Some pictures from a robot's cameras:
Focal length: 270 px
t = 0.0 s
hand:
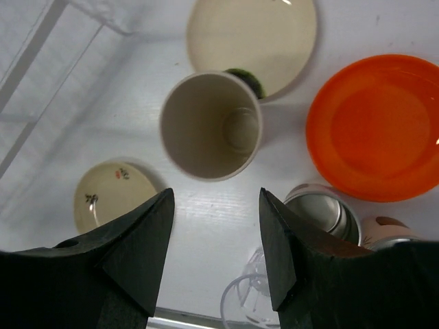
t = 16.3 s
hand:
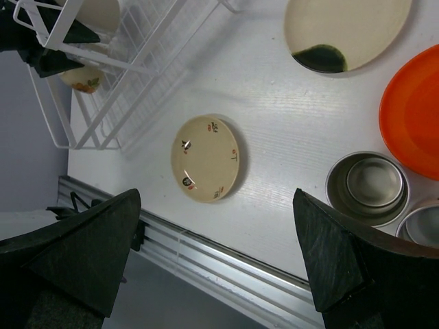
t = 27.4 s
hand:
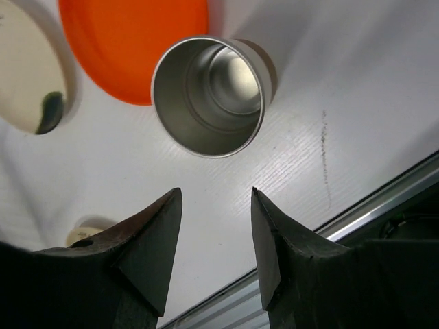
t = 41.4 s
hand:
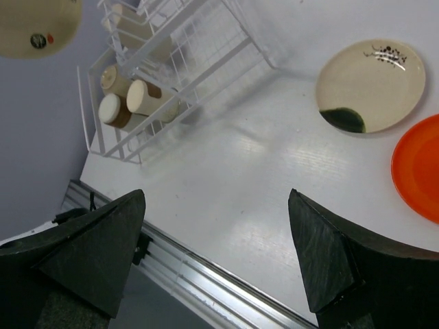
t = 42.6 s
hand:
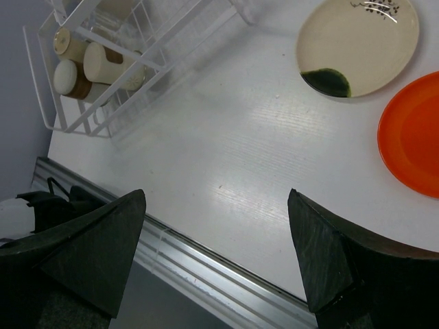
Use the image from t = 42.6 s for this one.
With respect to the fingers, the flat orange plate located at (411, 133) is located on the right.
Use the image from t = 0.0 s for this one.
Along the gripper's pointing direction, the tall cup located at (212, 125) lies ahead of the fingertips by six inches.
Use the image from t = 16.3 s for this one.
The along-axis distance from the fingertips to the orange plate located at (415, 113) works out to six inches.
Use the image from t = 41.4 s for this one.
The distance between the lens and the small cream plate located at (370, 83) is seventeen inches.
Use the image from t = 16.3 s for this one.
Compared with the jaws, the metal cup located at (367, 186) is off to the right.
